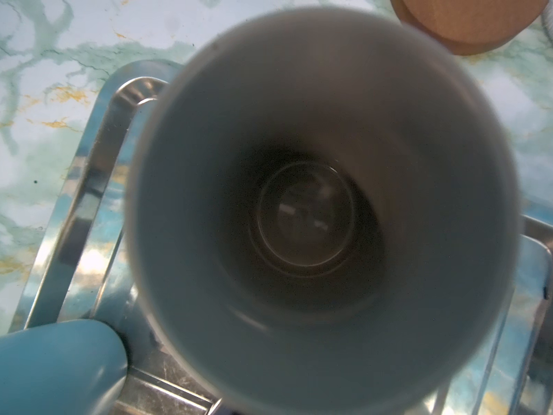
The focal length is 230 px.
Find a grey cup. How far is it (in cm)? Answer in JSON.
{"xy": [323, 219], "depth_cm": 15.0}
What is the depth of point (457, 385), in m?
0.153
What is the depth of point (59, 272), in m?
0.160
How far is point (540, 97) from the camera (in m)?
0.161
